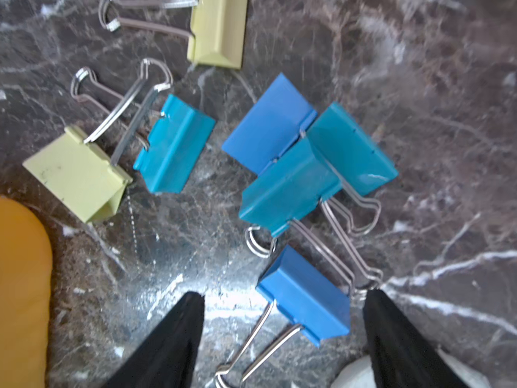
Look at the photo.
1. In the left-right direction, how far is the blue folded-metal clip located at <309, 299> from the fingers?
right: 0.6 inches
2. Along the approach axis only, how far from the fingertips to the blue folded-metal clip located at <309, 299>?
1.3 inches
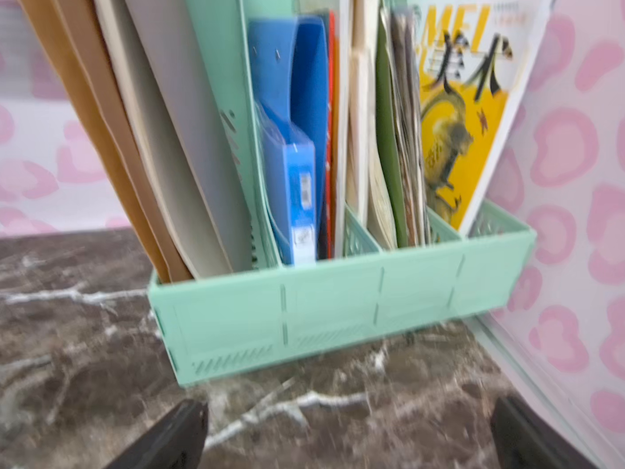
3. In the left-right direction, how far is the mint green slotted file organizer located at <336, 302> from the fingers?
left: 0.3 inches
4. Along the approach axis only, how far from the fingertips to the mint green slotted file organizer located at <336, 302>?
5.3 inches
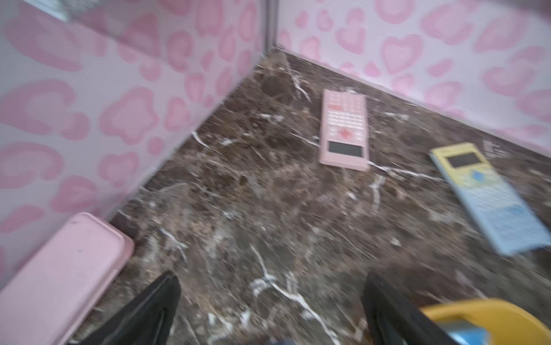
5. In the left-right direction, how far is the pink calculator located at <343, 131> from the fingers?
right: 5.2 inches
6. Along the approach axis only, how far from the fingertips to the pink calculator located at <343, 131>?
11.2 inches
